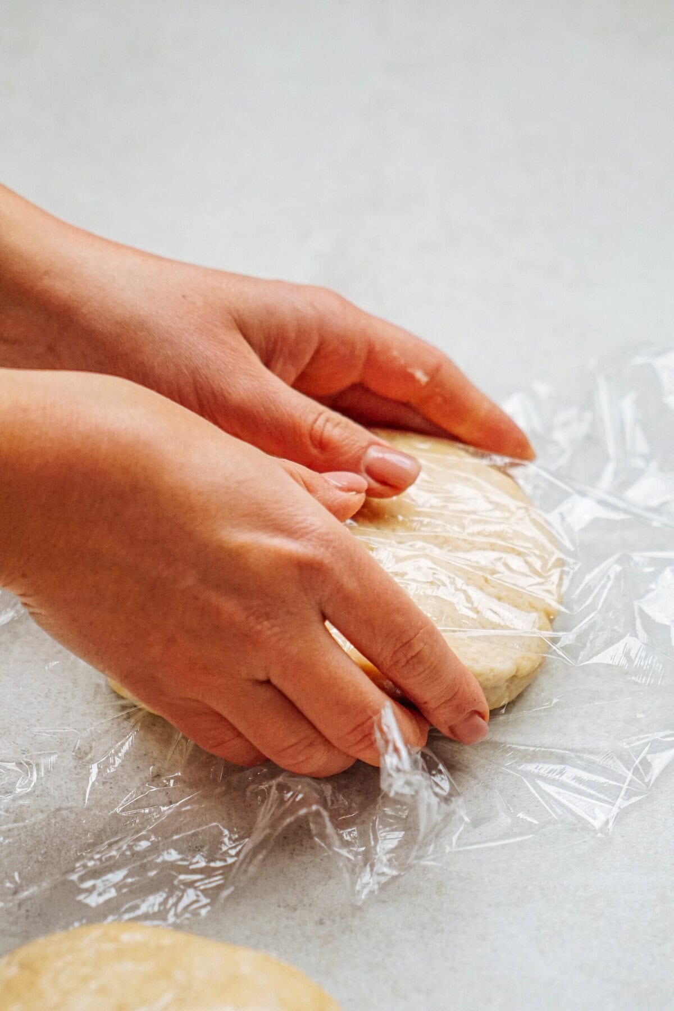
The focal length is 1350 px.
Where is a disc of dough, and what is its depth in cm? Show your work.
Position in the image: (465, 563)
Edge pixels: (384, 429), (529, 681)
Span in pixels = √((529 − 384)² + (681 − 429)²) = 291 px
Actual span ≈ 11.5 cm
Distance from the camera = focal length × actual span ÷ span in pixels = 1350 × 11.5 ÷ 291 = 53.4 cm
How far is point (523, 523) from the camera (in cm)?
56.1
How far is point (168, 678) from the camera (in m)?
0.452
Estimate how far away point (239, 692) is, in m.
0.452
